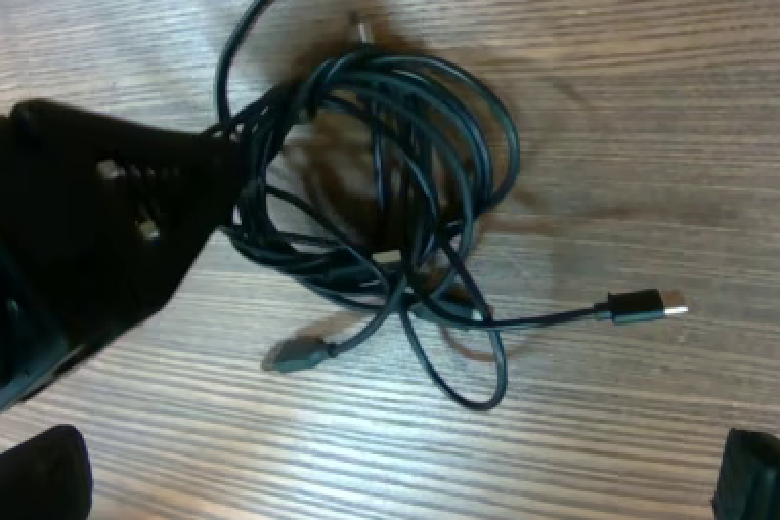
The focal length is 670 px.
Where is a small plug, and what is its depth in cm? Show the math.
Position in the image: (652, 304)
Edge pixels: (596, 311), (684, 301)
Span in the image = sqrt((684 - 596)**2 + (311 - 301)**2) = 89 px
Actual span ~ 3.0 cm
Distance = focal length * actual span / span in the image = 670 * 3.0 / 89 = 22.6 cm
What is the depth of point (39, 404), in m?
0.41
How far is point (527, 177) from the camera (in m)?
0.24
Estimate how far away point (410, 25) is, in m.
0.24
